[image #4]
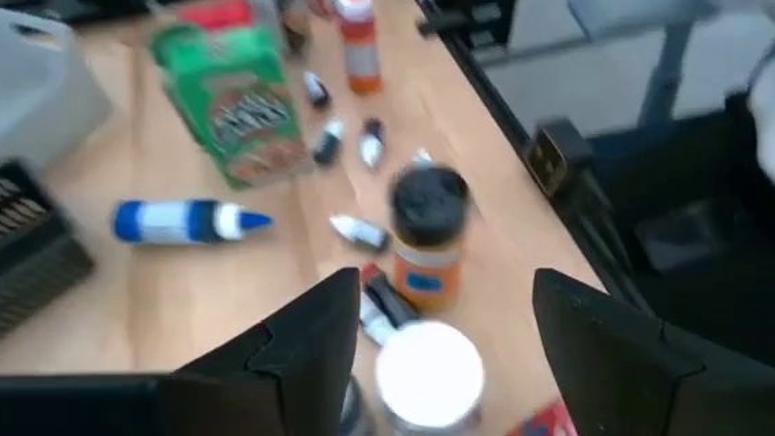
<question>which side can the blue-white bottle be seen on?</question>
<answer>Left.</answer>
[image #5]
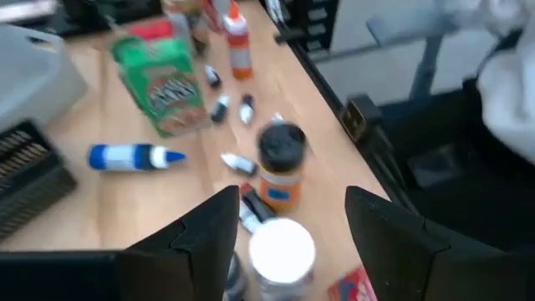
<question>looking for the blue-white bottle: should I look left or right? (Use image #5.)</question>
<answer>Left.</answer>
